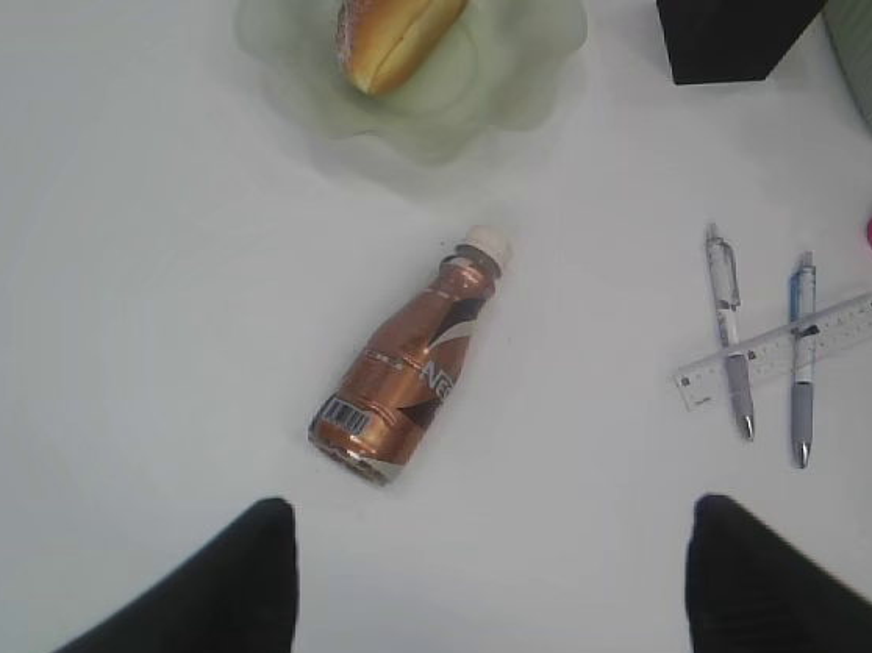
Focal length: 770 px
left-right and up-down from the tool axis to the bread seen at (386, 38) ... 6.2 centimeters to the left; 8.1 centimeters up
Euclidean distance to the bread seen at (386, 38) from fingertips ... 42.2 centimeters
